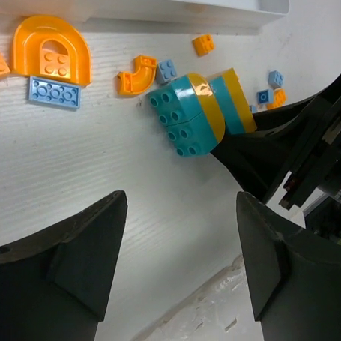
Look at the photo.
How deep is the orange arch @ (53,26) relative to the fingertips, in the gripper's pointing direction?
Roughly 10.7 centimetres ahead of the tips.
How much farther forward along the approach axis is the light blue plate @ (54,92) than the fingertips?
Still 7.7 centimetres.
Am I to the right of the light blue plate @ (54,92), meaning I should slide left? Return a boolean.
true
The small orange brick @ (205,43): nearer than 10 centimetres to the end effector's fingertips? Return a boolean.
false
